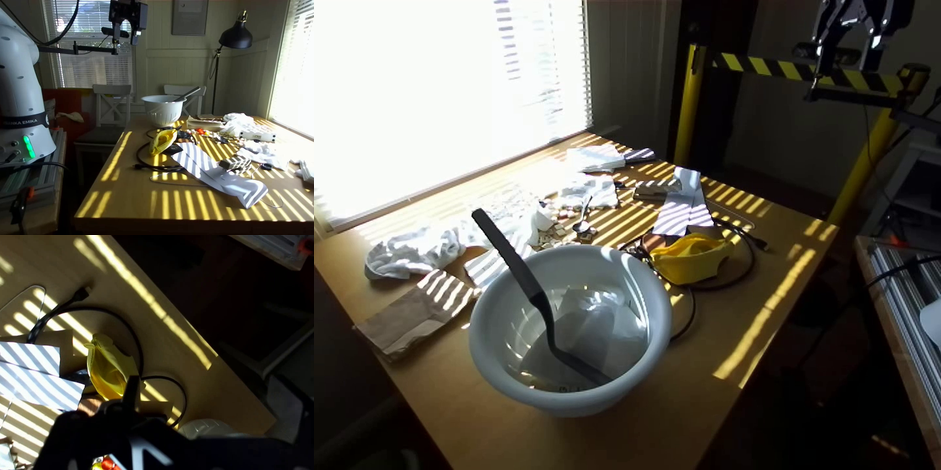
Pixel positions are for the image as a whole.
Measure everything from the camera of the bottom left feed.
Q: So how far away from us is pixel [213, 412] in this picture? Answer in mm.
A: 678 mm.
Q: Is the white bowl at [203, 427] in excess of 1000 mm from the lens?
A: No.
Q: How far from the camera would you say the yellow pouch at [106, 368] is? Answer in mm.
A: 509 mm.
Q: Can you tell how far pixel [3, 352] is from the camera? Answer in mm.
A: 480 mm.
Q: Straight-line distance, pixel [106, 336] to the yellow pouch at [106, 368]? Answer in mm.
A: 70 mm.
